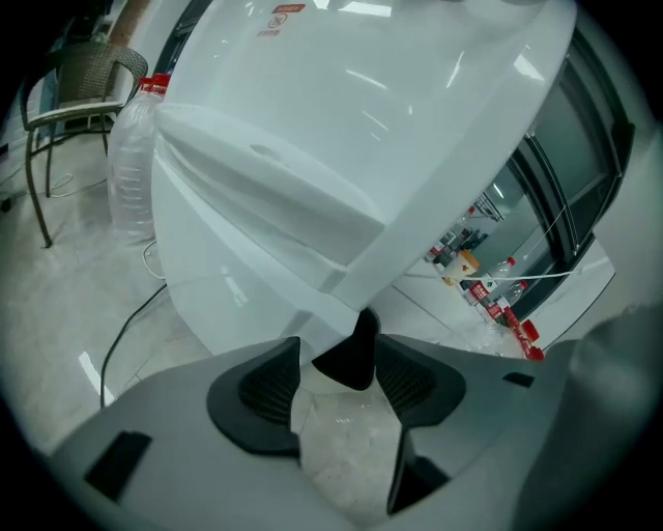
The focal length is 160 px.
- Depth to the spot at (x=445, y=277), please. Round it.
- approx. 44 cm
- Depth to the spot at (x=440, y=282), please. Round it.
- approx. 42 cm
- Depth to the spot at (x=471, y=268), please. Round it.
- approx. 38 cm
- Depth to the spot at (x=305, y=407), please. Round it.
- approx. 32 cm
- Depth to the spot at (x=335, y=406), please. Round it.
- approx. 36 cm
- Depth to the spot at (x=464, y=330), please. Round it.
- approx. 43 cm
